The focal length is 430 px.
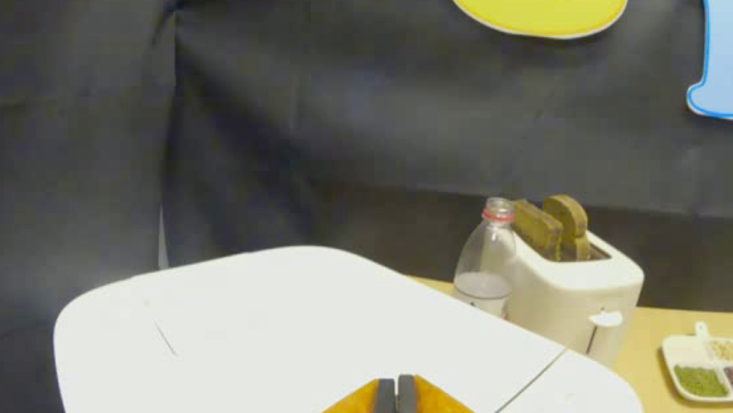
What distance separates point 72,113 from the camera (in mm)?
583

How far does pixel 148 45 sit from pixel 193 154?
0.27 meters

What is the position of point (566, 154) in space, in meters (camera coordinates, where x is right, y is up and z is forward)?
(0.303, 0.089, 0.583)

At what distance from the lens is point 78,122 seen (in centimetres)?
60.0

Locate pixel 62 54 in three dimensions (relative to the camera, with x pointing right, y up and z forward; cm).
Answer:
(-52.1, 28.3, 53.5)

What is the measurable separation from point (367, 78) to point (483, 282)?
1.377ft

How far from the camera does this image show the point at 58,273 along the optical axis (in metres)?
0.59

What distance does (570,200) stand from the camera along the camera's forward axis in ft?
1.43

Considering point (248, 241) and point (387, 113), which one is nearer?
point (387, 113)

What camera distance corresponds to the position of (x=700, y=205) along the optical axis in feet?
1.69

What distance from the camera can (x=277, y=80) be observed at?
2.280 feet

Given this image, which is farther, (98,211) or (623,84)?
(98,211)

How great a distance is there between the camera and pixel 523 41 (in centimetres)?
55.9

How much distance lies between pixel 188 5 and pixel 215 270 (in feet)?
2.33

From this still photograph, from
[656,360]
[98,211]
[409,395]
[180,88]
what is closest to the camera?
[409,395]

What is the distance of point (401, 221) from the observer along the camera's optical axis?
69.8 centimetres

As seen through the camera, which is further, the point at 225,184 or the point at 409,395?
the point at 225,184

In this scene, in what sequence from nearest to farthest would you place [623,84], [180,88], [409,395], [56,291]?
[409,395] < [623,84] < [56,291] < [180,88]

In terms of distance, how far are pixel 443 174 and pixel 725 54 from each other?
0.54m

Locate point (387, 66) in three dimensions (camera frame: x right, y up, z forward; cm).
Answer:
(3.0, 25.0, 63.2)

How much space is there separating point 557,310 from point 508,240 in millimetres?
92

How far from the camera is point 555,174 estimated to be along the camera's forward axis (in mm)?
596

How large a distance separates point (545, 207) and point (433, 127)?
24.4 centimetres
